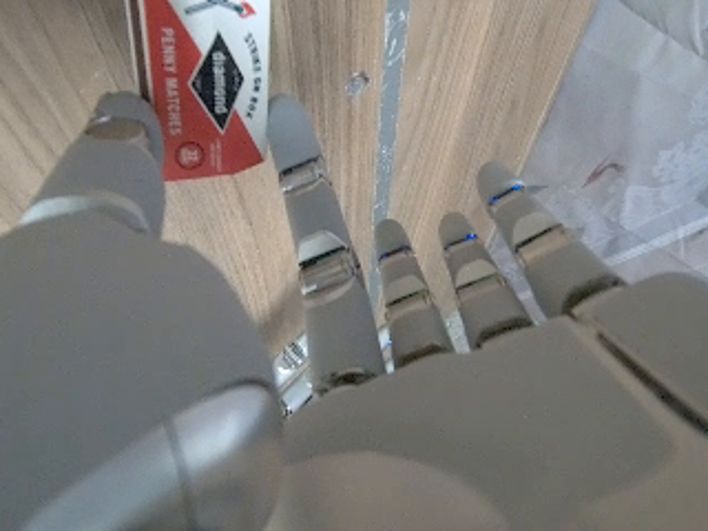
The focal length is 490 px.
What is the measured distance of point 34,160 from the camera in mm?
197

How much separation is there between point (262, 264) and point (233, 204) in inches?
2.98

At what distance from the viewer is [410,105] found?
1.157 feet

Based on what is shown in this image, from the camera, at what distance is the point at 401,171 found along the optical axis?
0.413 metres

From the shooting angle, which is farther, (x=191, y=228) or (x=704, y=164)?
(x=704, y=164)

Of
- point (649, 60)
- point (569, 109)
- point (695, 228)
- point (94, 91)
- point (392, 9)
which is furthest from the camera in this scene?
point (569, 109)

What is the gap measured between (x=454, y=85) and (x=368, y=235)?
14.5 cm

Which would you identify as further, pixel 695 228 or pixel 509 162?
pixel 509 162

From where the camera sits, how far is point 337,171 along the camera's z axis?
348mm

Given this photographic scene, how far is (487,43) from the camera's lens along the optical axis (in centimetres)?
36.7

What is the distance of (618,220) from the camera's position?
544 millimetres

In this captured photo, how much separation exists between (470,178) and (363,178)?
0.625ft

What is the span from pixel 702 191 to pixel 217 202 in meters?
0.437

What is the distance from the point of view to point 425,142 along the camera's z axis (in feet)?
1.329

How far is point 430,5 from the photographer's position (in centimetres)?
29.1

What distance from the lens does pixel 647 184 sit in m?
0.494

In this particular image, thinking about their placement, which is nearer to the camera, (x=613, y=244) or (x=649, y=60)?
(x=649, y=60)

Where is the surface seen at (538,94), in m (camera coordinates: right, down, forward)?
(0.190, -0.163, 0.498)

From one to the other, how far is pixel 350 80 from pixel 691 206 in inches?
14.71

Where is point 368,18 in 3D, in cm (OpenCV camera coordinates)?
(0.8, -12.6, 26.5)

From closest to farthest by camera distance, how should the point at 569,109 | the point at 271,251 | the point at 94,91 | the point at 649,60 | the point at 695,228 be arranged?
the point at 94,91, the point at 271,251, the point at 649,60, the point at 695,228, the point at 569,109

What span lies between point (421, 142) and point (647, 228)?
28.7 cm

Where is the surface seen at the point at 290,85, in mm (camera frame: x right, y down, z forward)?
(-34, -90, 261)
